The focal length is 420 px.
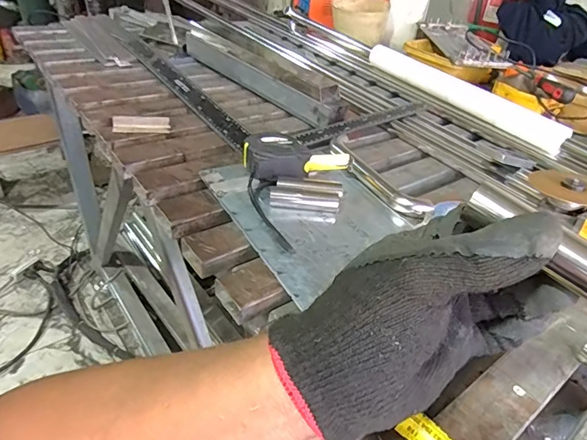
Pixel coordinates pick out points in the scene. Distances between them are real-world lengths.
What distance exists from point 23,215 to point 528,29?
1.933m

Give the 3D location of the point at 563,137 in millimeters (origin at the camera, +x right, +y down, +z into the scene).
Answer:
(469, -143, 700)

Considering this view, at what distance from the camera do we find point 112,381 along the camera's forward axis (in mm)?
270

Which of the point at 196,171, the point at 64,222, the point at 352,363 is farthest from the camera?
the point at 64,222

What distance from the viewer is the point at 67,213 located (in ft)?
6.040

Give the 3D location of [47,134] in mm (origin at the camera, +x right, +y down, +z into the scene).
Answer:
(-1045, -364, 1871)

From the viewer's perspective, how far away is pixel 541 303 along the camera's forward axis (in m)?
0.220

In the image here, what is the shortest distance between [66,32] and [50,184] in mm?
1187

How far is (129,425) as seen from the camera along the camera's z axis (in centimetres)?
24.3

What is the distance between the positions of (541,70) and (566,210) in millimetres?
553

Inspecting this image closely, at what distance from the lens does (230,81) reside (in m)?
0.907

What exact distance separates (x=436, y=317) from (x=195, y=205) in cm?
39.0

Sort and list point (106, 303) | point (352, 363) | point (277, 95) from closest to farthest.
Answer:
point (352, 363)
point (277, 95)
point (106, 303)

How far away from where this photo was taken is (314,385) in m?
0.204

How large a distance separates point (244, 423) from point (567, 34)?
115.5 cm

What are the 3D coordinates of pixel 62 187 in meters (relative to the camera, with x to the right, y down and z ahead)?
(-1.050, -0.148, 1.996)

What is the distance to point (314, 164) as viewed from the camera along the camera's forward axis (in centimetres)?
56.9

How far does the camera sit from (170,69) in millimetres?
860

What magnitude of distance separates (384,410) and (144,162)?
1.649ft

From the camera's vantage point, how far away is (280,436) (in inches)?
8.84

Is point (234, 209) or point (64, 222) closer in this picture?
point (234, 209)

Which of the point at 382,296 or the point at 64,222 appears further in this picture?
the point at 64,222

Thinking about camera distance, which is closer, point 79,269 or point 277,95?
point 277,95
